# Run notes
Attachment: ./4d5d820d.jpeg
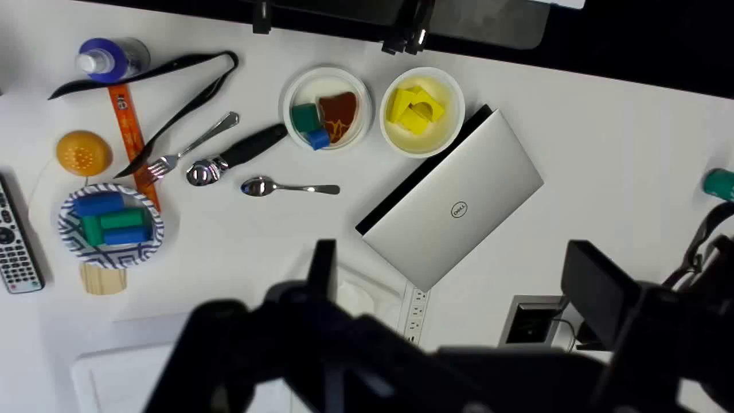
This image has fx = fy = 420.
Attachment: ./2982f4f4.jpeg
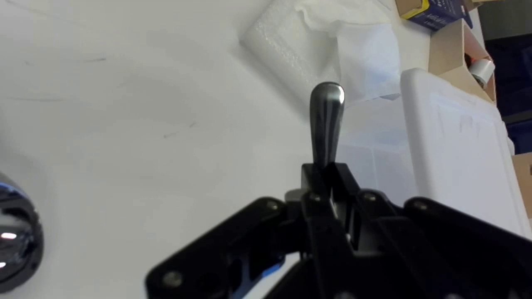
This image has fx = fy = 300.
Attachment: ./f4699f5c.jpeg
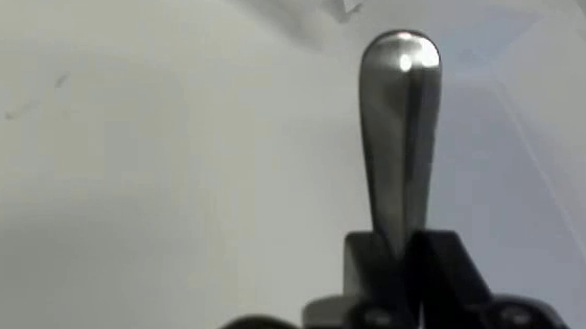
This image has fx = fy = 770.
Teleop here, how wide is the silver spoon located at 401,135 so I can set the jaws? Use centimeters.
1.6
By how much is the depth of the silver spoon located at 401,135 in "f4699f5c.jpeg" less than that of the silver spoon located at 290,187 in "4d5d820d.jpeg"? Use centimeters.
60.3
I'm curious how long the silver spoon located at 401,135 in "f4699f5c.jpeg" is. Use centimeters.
5.0
